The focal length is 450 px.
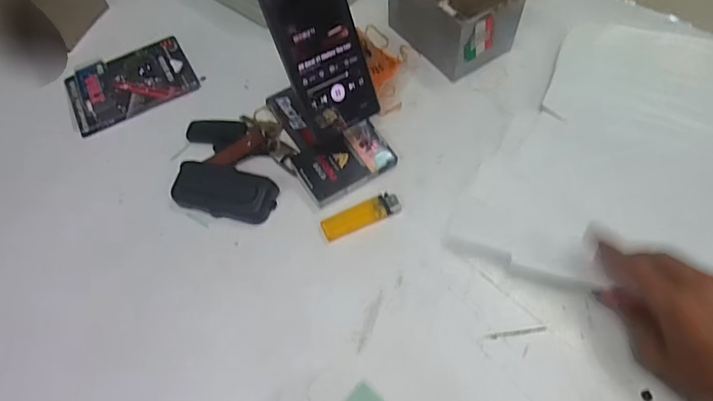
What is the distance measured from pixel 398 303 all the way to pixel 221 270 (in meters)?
0.172

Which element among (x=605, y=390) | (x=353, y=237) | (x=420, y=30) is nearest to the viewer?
(x=605, y=390)

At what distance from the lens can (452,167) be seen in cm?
46.9

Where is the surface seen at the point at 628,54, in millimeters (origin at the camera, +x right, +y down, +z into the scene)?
(315, -169, 519)

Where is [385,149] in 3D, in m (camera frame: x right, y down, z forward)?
(0.031, -0.054, 0.475)

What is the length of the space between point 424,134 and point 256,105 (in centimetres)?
20.7

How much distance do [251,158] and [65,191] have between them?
0.197m

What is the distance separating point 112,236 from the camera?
1.469 feet

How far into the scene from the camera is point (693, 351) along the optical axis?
30.8 centimetres

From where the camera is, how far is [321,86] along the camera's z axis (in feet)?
1.358

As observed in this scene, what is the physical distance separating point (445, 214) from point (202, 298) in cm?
24.5

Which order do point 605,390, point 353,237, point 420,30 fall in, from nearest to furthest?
point 605,390
point 353,237
point 420,30

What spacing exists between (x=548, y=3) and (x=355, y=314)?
1.612ft

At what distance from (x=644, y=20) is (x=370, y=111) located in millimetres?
377

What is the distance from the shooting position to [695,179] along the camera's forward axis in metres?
0.444

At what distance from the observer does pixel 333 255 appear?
43.4 cm

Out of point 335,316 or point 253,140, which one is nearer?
point 335,316

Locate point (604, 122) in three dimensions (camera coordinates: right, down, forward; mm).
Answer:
(266, -84, 481)

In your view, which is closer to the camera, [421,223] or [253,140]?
[421,223]

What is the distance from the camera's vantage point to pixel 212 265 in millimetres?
436

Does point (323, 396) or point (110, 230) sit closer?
point (323, 396)

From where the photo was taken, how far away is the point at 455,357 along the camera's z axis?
0.379 meters

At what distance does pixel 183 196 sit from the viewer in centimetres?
47.1
